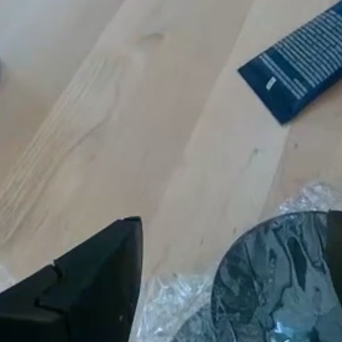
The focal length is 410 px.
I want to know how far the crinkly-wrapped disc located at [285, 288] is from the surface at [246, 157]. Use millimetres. 67 millimetres
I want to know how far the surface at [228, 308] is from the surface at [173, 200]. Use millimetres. 61 millimetres
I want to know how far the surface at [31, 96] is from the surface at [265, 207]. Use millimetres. 164 millimetres
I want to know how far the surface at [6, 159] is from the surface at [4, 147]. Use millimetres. 9 millimetres
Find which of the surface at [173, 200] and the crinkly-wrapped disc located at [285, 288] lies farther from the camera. the surface at [173, 200]
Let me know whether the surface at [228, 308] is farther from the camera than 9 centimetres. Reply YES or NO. YES
